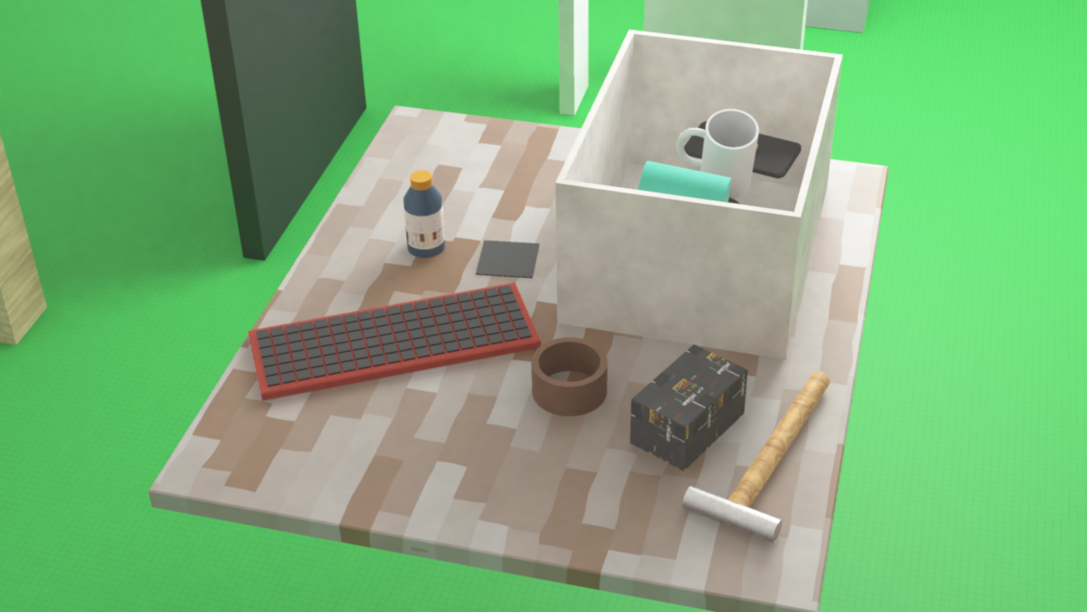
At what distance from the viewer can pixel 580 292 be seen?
6.631 feet

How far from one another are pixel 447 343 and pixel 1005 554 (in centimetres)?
112.4

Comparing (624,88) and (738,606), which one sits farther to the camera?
(624,88)

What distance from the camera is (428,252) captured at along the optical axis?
2.175 metres

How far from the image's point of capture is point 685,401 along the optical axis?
183.0 centimetres

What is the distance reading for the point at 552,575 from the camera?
174.2cm

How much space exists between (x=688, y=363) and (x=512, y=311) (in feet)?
0.928

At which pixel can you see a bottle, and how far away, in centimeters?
[424,217], 213.7 centimeters

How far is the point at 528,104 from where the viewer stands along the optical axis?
375.0 centimetres

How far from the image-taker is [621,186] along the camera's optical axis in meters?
2.305

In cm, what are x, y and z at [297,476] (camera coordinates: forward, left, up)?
(184.5, 28.8, -20.0)

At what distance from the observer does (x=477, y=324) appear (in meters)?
2.036

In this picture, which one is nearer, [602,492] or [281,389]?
[602,492]

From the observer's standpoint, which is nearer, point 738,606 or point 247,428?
point 738,606

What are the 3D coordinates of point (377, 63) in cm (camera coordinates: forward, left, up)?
(391.7, 41.2, 60.3)

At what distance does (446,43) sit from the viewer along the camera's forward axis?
13.097ft

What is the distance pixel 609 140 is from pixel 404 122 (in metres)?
0.429

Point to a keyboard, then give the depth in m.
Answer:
(391,340), 2.013 m

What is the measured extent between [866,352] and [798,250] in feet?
3.763
